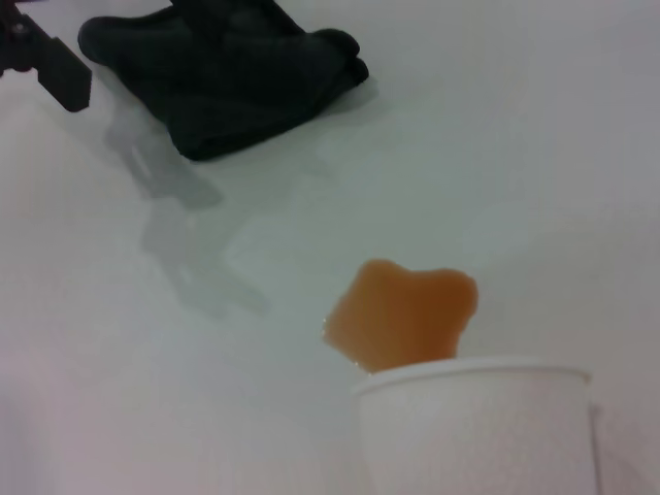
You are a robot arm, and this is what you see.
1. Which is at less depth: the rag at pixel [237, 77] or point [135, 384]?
point [135, 384]
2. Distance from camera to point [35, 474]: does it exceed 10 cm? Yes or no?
yes
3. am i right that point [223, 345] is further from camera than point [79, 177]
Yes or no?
no
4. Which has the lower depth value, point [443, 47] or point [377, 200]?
point [377, 200]
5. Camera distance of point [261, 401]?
about 23.5 cm
